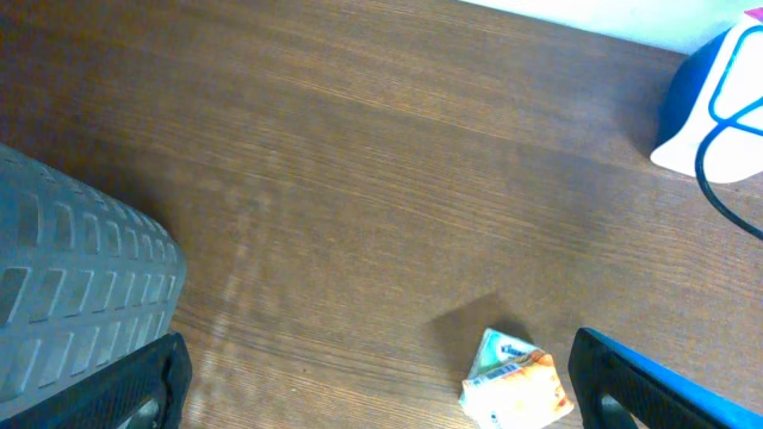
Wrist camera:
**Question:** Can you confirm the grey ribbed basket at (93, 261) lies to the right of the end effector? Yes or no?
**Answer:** no

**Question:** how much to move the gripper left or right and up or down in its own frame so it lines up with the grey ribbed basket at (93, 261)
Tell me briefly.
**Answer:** You'd move 16.8cm left and 5.0cm down.

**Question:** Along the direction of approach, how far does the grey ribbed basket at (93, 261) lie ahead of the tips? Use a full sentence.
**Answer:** The forward offset of the grey ribbed basket at (93, 261) from the gripper's fingertips along the tool axis is 11.8cm.

